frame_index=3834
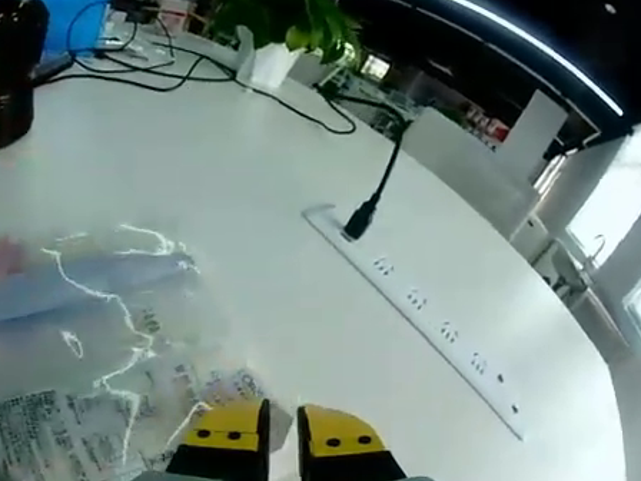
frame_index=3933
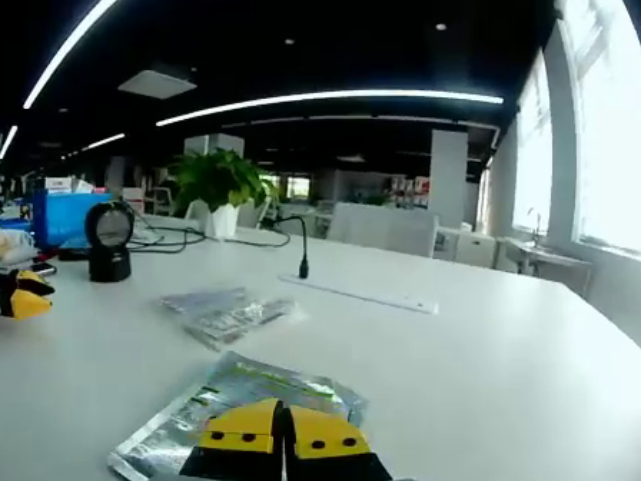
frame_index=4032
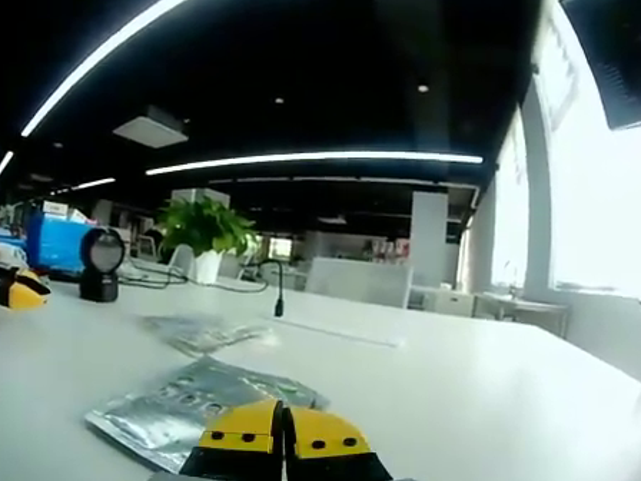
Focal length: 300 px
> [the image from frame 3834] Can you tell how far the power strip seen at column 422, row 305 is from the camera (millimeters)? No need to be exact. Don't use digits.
Two hundred fifty-three millimetres.
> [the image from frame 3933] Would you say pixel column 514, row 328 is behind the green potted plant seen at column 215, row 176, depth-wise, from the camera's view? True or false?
False.
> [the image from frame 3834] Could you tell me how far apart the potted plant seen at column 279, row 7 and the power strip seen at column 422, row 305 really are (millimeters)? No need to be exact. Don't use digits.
Six hundred four millimetres.
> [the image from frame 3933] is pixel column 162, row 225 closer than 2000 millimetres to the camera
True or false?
True.
